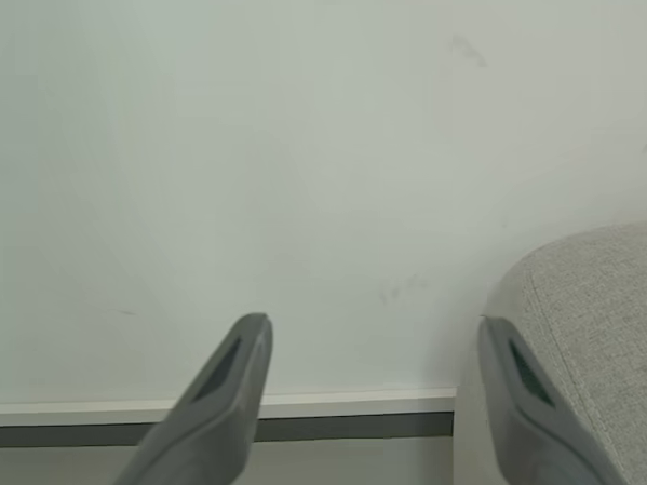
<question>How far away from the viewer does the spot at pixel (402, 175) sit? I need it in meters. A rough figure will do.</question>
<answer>0.47</answer>
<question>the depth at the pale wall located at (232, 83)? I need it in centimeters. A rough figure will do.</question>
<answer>45</answer>
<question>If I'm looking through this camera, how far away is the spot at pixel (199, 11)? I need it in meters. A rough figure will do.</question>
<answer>0.43</answer>
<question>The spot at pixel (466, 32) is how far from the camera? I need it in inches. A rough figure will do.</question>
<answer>16</answer>
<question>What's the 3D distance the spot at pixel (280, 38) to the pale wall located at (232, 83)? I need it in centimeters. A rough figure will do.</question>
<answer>5</answer>
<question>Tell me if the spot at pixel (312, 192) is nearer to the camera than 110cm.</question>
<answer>yes</answer>
